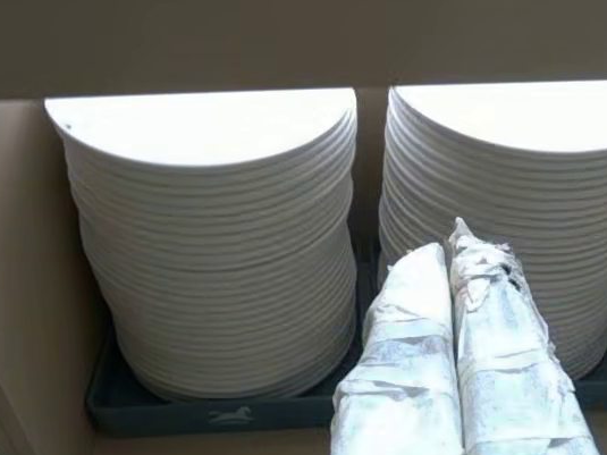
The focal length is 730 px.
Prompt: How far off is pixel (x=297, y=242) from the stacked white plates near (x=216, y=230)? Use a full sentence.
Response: Measured point to point, the stacked white plates near (x=216, y=230) and pixel (x=297, y=242) are 7.0 cm apart.

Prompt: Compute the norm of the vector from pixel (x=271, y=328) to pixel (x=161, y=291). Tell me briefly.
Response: distance from pixel (x=271, y=328) to pixel (x=161, y=291) is roughly 9.6 cm

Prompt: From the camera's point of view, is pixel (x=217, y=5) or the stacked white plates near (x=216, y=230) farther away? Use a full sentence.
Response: Of the stacked white plates near (x=216, y=230) and pixel (x=217, y=5), the one sitting further away is the stacked white plates near (x=216, y=230).

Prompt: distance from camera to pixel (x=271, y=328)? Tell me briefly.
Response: Pixel (x=271, y=328) appears at a camera distance of 62.4 cm.

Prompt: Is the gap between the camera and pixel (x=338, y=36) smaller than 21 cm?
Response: No

